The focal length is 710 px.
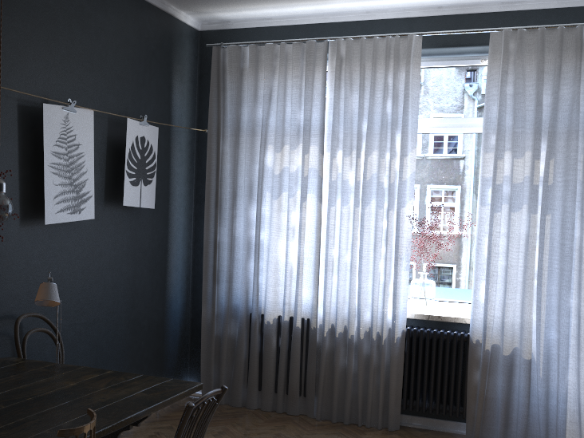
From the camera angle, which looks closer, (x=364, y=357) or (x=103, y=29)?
(x=103, y=29)

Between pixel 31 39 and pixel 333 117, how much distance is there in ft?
7.05

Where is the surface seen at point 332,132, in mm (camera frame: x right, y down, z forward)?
(287, -620, 5135)

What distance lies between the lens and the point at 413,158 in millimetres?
5002

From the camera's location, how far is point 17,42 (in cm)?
376

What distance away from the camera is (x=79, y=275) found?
170 inches

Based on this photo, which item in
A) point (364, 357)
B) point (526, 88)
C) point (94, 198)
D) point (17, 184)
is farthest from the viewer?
point (364, 357)

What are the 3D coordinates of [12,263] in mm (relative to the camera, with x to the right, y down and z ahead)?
(-1510, 240, 3756)

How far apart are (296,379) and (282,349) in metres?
0.24

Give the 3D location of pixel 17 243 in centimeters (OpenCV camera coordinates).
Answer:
(-149, 13, 379)

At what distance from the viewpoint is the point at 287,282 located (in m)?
5.28

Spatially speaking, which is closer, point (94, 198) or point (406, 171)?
point (94, 198)

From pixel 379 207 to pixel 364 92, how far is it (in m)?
0.82

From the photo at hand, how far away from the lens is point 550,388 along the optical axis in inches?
183

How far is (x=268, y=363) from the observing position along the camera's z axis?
209 inches

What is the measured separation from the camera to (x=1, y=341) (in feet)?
12.1

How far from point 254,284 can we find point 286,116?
1.28 m

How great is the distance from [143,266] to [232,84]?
154 cm

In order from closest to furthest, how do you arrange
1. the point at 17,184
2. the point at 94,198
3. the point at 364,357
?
1. the point at 17,184
2. the point at 94,198
3. the point at 364,357

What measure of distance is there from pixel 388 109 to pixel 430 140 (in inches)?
19.5

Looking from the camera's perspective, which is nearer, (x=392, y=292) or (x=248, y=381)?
(x=392, y=292)

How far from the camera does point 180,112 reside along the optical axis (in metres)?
5.49

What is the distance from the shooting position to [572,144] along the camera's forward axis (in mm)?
4615
